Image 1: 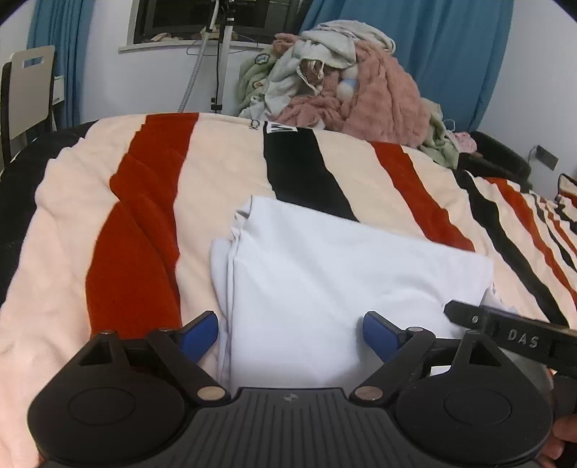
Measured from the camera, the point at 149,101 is 1216 mm away.
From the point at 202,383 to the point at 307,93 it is 1111 mm.
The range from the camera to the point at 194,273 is 179 mm.
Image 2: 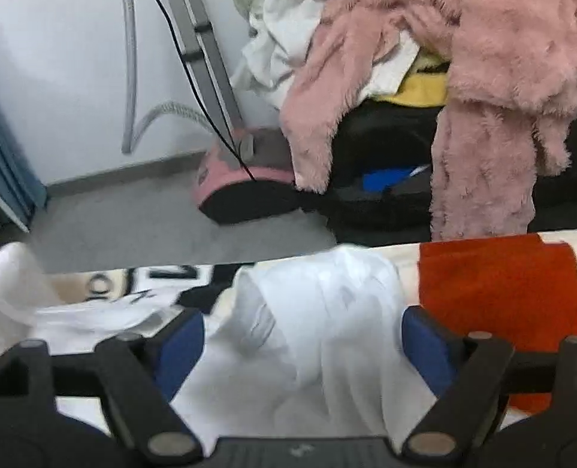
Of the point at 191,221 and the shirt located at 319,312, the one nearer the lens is the shirt located at 319,312.
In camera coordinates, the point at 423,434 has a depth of 60 mm.
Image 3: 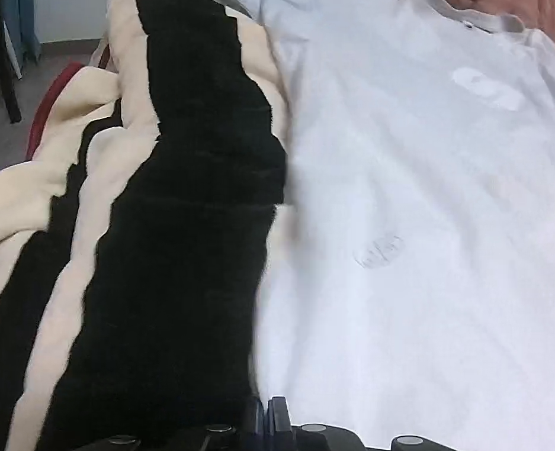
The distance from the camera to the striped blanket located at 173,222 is 238 mm.
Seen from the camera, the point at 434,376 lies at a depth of 220 mm.
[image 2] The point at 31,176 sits 1559 mm from the camera.
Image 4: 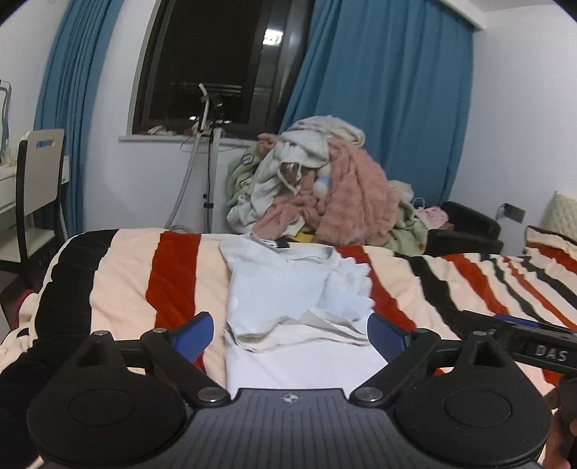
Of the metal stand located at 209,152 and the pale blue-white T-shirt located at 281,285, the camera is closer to the pale blue-white T-shirt.
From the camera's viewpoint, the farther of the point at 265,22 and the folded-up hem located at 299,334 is the point at 265,22.
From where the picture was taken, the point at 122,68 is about 1157 mm away.
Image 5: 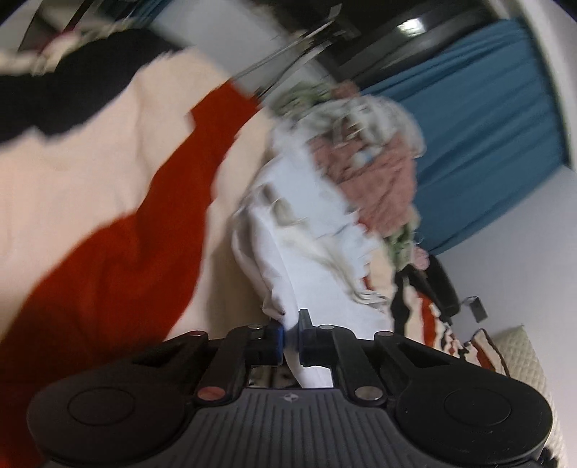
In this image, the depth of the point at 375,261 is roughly 628 mm.
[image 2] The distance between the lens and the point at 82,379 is 83 mm.
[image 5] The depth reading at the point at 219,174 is 298 mm.
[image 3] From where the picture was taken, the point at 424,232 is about 290 mm away.
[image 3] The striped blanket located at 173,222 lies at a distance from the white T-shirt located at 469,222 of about 213 mm.
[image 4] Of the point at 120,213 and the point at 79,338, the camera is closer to the point at 79,338.
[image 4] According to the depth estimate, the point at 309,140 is 1195 mm from the camera.
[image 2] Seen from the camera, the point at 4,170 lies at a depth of 1453 mm.
